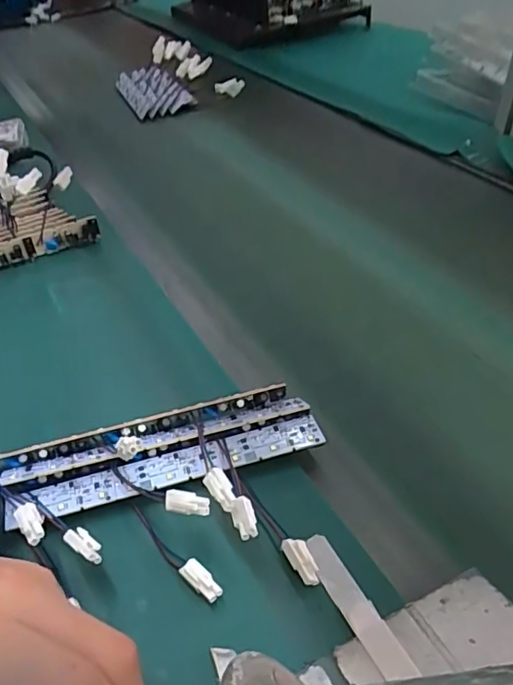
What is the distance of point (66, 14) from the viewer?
147.9 cm

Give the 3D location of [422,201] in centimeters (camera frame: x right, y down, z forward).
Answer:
(17.3, -14.5, 61.7)

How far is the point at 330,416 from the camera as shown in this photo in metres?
0.379

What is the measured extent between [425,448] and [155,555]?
192 mm

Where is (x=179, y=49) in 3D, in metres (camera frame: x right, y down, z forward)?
(-0.123, -0.454, 0.914)

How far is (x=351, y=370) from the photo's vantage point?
41.8 centimetres

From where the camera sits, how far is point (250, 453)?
0.332m

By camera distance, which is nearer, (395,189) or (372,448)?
(372,448)

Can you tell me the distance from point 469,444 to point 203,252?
33.2 cm

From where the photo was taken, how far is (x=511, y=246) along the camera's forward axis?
522 mm

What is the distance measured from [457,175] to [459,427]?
1.199 ft

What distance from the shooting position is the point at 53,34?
1.450 m

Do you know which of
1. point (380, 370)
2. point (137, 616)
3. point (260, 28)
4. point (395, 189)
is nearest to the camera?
point (137, 616)

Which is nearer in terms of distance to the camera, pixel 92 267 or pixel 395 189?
pixel 92 267

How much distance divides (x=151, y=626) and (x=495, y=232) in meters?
0.455

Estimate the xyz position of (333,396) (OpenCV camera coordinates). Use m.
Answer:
(0.053, 0.039, 0.397)

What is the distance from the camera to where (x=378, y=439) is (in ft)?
1.232

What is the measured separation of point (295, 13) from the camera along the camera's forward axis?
1.149 m

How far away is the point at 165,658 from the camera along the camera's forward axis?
0.252 metres

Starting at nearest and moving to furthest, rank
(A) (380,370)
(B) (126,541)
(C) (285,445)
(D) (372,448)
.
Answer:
(B) (126,541) < (C) (285,445) < (D) (372,448) < (A) (380,370)

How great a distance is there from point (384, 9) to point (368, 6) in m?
0.037

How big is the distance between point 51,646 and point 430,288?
402 millimetres

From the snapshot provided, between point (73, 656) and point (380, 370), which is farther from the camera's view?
point (380, 370)
